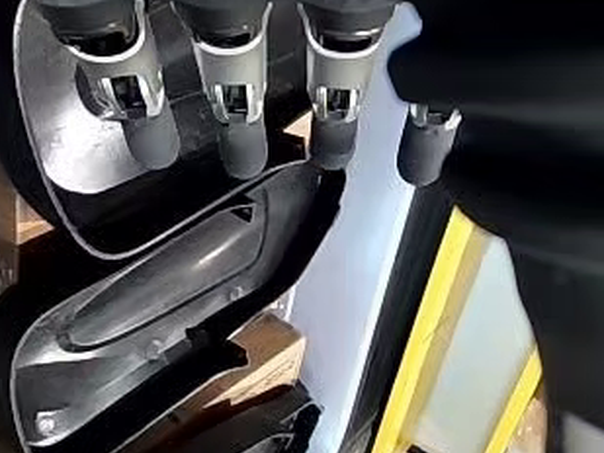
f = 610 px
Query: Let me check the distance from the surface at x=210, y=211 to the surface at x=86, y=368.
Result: 0.130 m
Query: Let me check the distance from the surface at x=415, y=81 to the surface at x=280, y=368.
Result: 0.500 m
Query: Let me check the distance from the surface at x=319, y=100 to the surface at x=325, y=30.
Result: 0.031 m
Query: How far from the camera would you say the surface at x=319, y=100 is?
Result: 0.172 m
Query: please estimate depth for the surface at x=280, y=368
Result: 0.547 m
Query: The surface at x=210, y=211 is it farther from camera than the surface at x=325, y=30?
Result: Yes
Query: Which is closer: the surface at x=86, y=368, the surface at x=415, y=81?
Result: The surface at x=415, y=81
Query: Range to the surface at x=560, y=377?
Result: 0.066 m
